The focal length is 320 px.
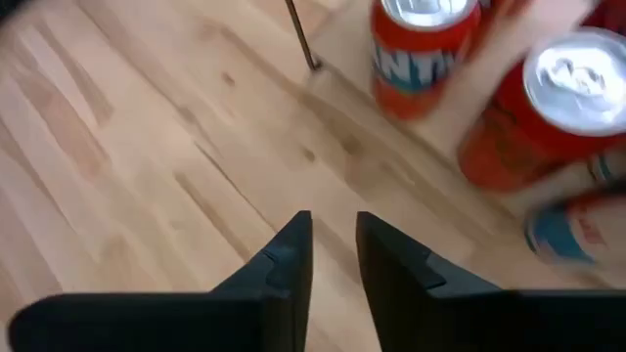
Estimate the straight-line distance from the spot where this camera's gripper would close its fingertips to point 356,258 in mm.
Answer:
211

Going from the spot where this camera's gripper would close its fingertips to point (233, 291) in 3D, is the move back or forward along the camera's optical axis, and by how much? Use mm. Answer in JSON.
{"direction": "back", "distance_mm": 53}

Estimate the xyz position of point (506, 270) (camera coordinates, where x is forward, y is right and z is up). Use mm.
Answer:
(280, 174, -87)

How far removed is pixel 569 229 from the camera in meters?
0.203

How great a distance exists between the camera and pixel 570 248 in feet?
0.685

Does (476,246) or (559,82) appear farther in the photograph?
(476,246)

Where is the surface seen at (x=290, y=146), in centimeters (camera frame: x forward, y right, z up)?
(35.0, -2.3, 3.0)

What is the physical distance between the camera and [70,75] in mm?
438

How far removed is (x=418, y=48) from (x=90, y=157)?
40.4 cm

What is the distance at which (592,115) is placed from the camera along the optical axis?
144mm

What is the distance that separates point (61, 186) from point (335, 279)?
1.171 ft

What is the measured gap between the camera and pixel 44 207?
38.8 centimetres

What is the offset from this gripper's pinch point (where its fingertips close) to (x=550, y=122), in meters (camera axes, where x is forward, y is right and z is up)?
(0.039, 0.103, 0.042)

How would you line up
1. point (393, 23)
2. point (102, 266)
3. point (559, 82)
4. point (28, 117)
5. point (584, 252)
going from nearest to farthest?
point (559, 82), point (393, 23), point (584, 252), point (102, 266), point (28, 117)

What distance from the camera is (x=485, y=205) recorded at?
297mm

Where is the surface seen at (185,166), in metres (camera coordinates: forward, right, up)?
(0.367, -0.146, 0.008)

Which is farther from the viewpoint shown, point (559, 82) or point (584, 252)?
point (584, 252)

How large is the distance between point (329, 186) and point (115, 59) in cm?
34.7

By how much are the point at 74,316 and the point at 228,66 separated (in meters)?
0.396

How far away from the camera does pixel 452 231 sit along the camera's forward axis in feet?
0.975

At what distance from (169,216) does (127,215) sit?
55 mm

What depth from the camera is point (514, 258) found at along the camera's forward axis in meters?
0.281

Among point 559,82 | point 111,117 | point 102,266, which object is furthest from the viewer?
point 111,117

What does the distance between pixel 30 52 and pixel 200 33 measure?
0.274 m

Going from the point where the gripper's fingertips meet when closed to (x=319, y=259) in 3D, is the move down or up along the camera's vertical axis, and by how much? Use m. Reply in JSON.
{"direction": "down", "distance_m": 0.067}

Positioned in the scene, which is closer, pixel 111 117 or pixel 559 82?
pixel 559 82

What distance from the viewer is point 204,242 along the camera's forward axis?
339 mm
